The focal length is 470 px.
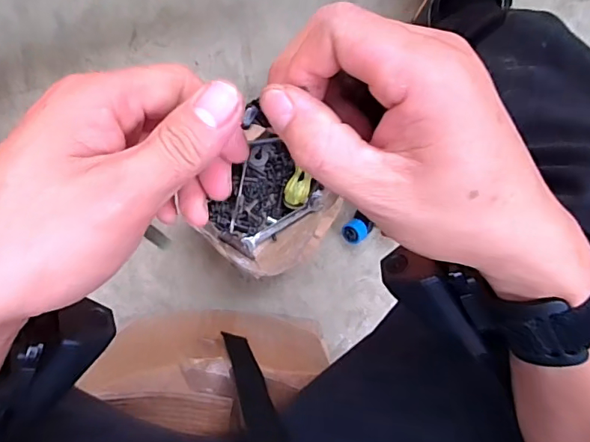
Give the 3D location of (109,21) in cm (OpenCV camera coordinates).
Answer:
(-25.2, -27.1, 60.7)

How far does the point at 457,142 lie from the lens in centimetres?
16.0

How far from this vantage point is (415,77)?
0.510 ft

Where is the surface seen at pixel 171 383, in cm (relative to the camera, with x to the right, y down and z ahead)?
(-12.8, 16.4, 50.1)

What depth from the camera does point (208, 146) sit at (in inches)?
6.63

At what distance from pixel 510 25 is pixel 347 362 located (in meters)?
0.362

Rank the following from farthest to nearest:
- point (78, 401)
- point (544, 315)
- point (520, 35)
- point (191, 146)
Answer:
point (520, 35) > point (78, 401) > point (544, 315) > point (191, 146)

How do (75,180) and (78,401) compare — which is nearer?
(75,180)

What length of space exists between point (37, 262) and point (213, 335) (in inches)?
17.45

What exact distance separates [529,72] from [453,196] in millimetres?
334

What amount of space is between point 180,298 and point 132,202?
55.3 centimetres

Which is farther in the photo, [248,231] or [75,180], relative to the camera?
[248,231]

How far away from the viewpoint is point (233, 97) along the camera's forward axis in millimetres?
166

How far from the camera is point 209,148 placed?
0.169 metres

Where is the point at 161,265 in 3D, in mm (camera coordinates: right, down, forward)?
(-190, 61, 671)

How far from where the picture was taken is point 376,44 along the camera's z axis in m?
0.158

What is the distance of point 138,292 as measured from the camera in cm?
67.3

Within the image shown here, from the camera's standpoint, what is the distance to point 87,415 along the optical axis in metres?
0.363

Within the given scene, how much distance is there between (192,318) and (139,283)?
0.326 ft

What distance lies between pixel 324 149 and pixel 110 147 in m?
0.076

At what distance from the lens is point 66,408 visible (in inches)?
13.70

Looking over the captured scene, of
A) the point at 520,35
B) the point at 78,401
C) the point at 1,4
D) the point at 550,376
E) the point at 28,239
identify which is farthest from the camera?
the point at 1,4

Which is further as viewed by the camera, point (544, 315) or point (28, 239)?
point (544, 315)
